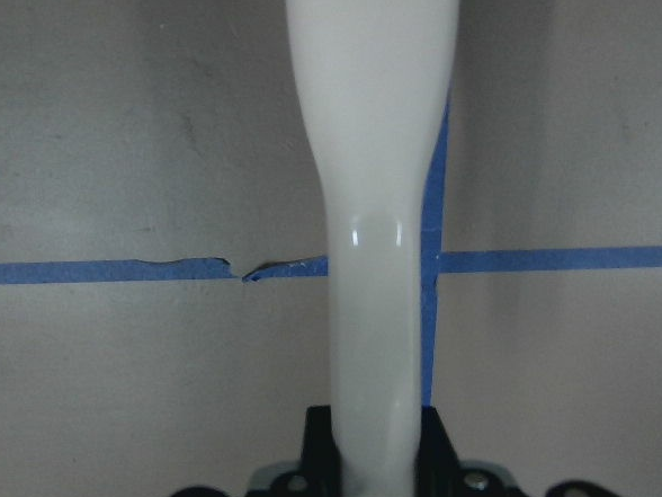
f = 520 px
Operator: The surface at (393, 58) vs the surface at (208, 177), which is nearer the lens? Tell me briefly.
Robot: That would be the surface at (393, 58).
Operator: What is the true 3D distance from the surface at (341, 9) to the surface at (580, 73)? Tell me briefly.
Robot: ~12cm
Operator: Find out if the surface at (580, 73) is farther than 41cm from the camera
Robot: No.
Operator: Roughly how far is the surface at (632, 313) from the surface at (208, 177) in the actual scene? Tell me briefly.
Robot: approx 19cm
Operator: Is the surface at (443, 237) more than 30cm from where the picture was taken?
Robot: No.
